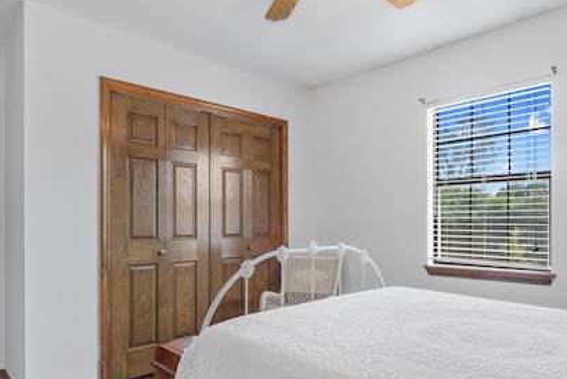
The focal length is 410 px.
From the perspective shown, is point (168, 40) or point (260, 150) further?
point (260, 150)

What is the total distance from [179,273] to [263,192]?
1.11 metres

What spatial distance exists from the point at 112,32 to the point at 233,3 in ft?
3.26

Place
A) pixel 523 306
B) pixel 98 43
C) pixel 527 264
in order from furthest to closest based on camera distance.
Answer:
pixel 98 43, pixel 527 264, pixel 523 306

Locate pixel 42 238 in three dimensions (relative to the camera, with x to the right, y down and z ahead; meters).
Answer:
(-1.49, 0.32, 2.73)

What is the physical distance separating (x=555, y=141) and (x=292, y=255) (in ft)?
7.32

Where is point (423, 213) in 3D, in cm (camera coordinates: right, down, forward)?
(113, 20, 317)

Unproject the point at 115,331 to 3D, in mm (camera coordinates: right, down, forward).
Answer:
(-1175, 1013, 2985)

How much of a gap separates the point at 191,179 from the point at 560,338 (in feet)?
9.18

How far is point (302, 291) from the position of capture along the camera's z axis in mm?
3539

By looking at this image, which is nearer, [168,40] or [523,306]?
[523,306]

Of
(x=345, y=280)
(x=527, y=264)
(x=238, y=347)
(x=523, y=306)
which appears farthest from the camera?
(x=345, y=280)

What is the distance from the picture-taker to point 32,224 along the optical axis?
8.87 feet

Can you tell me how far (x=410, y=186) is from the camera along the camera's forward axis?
328 cm

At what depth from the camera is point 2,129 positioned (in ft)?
10.7

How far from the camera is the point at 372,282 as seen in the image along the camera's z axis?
351cm

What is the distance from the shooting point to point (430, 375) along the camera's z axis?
1045 mm

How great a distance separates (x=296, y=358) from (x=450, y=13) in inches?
94.4

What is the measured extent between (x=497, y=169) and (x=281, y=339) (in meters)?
2.18

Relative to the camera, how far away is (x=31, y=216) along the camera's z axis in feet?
8.87

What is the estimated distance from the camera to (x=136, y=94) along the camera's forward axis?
3.20m

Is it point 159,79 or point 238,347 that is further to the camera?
point 159,79

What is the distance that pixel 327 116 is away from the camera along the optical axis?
4.08 meters
